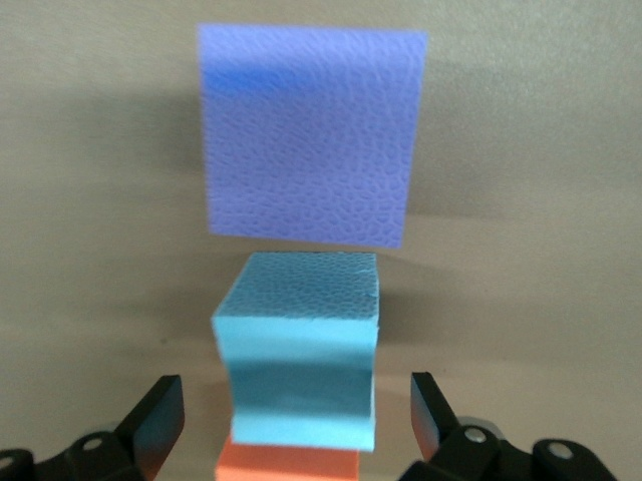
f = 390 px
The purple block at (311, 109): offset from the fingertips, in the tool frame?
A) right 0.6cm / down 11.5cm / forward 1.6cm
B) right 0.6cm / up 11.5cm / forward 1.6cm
B) right 0.6cm / up 11.5cm / forward 1.6cm
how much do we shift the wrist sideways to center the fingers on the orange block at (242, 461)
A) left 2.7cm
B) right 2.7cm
A) left 2.7cm
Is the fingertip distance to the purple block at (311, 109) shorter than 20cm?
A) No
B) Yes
B) Yes
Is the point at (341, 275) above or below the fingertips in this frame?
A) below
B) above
B) above
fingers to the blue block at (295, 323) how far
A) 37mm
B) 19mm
A) 37mm
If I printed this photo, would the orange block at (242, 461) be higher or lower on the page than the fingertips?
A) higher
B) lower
B) lower
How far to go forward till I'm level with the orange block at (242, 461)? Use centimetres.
1.0cm
